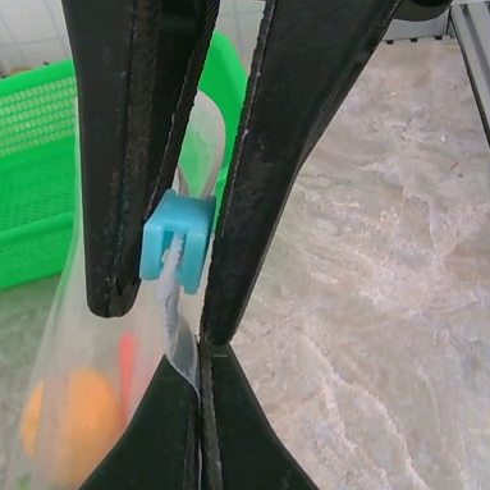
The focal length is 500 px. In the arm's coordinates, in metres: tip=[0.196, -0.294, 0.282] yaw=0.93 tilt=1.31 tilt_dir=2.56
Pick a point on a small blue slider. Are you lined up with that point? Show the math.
Small blue slider: at (182, 215)
Where the gripper would land if lowered straight down: (200, 358)
Gap right in the image ≈ 0.004 m
Gap up in the image ≈ 0.006 m
Image right, in the arm's axes = (cos(yaw), sin(yaw)) = (cos(0.93), sin(0.93)) = (0.598, 0.802)
Image up, in the arm's axes = (-sin(yaw), cos(yaw)) = (-0.802, 0.598)
Move = gap right × image right + gap up × image up = 0.004 × (0.598, 0.802) + 0.006 × (-0.802, 0.598) = (-0.002, 0.007) m
Target = tip + move = (0.196, -0.294) + (-0.002, 0.007) = (0.194, -0.287) m
Length of the move = √((-0.002)² + 0.007²) = 0.007 m
Lined up (within 0.02 m)? 0.007 < 0.02, so yes
